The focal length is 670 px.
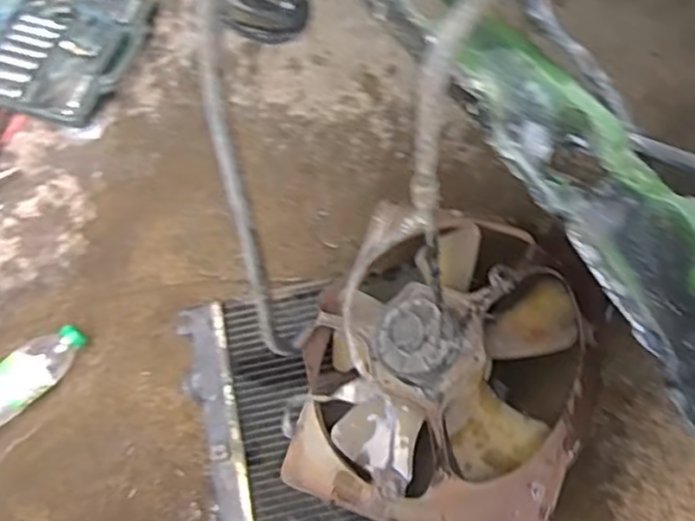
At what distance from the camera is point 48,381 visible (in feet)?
2.797

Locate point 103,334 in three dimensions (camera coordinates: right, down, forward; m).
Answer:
(-0.306, 0.096, 0.879)

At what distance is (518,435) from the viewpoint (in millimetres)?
584

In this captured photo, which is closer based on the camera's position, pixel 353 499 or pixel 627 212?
pixel 627 212

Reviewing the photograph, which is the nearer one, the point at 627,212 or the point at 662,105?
the point at 627,212

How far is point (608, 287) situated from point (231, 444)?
568 millimetres

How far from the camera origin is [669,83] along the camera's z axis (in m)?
0.905

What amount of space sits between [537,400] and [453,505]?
228 mm

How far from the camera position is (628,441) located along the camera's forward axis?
74.4 cm

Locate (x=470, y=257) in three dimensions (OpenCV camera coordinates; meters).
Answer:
(0.121, -0.003, 0.655)

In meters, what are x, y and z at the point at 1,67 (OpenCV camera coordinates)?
(-0.471, -0.260, 1.013)

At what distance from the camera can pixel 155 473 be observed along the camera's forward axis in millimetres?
802

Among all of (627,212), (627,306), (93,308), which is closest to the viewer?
(627,306)

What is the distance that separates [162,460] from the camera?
2.644ft

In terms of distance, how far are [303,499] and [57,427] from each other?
1.085 feet

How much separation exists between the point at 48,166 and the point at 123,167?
0.324ft

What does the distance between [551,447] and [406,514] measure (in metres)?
0.152

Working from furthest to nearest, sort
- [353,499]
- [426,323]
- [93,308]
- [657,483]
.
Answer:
[93,308]
[657,483]
[353,499]
[426,323]

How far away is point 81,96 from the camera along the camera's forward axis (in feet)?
3.186

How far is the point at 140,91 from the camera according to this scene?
39.73 inches

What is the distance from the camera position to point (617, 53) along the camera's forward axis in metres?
0.932

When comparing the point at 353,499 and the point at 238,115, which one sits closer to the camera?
the point at 353,499

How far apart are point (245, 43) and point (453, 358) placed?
0.615 meters
